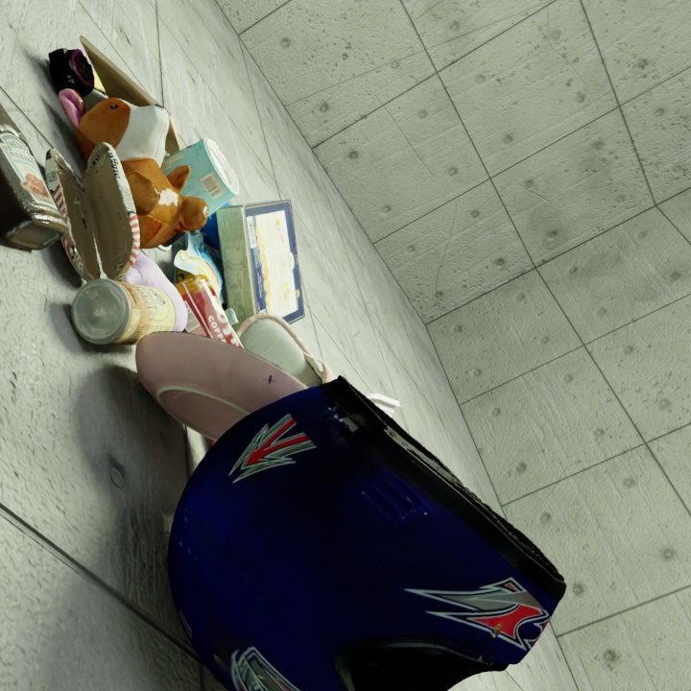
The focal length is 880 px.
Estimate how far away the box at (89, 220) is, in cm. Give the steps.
Edge pixels: (52, 147), (86, 281)
Actual size ≈ 13.4 cm
Apparent size = √((86 - 52)² + (281 - 147)²) = 138 px
Distance = focal length × actual size / apparent size = 880 × 13.4 / 138 = 85.4 cm
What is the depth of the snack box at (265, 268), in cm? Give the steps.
Edge pixels: (272, 200), (288, 322)
Actual size ≈ 17.3 cm
Apparent size = √((288 - 272)² + (322 - 200)²) = 123 px
Distance = focal length × actual size / apparent size = 880 × 17.3 / 123 = 123.8 cm
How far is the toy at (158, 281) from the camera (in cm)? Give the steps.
Edge pixels: (131, 265), (187, 320)
Actual size ≈ 8.4 cm
Apparent size = √((187 - 131)² + (320 - 265)²) = 78 px
Distance = focal length × actual size / apparent size = 880 × 8.4 / 78 = 94.8 cm
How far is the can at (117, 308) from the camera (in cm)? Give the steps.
Edge pixels: (71, 312), (175, 312)
Actual size ≈ 9.7 cm
Apparent size = 175 - 71 = 104 px
Distance = focal length × actual size / apparent size = 880 × 9.7 / 104 = 82.1 cm
